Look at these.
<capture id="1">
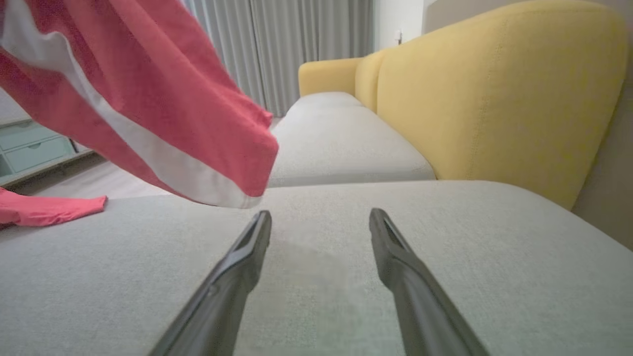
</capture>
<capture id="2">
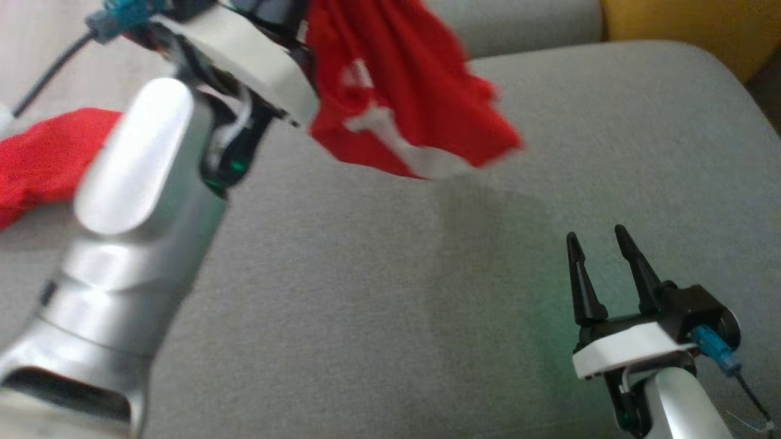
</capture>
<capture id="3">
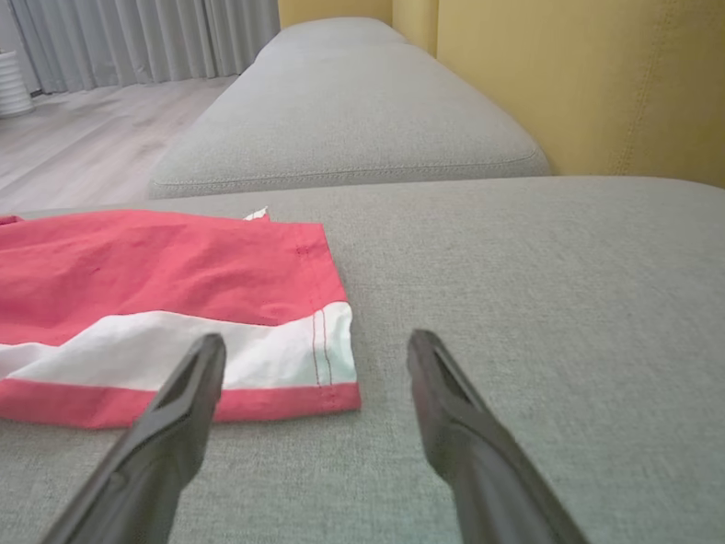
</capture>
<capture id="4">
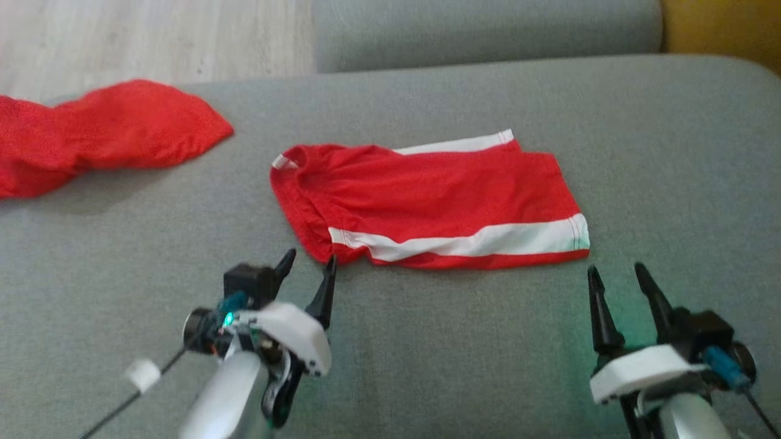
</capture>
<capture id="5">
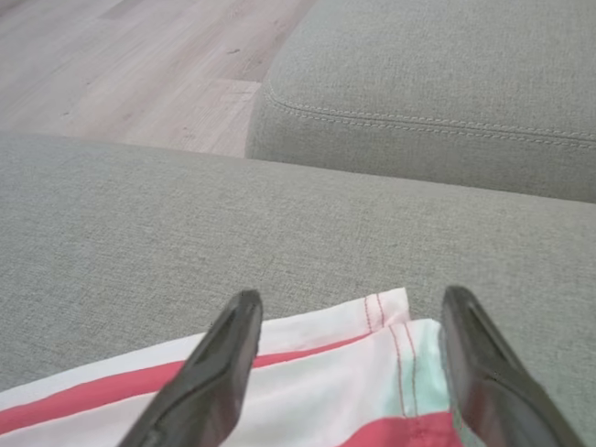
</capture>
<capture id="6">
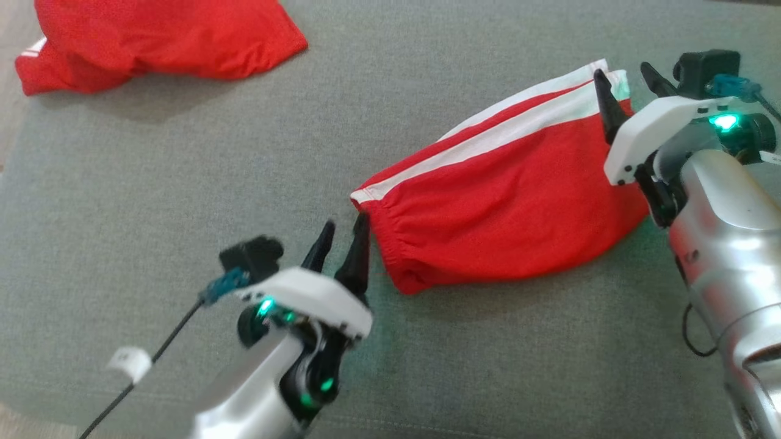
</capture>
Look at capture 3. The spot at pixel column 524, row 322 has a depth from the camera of 0.237 m.
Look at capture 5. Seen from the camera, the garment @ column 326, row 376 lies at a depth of 0.151 m.
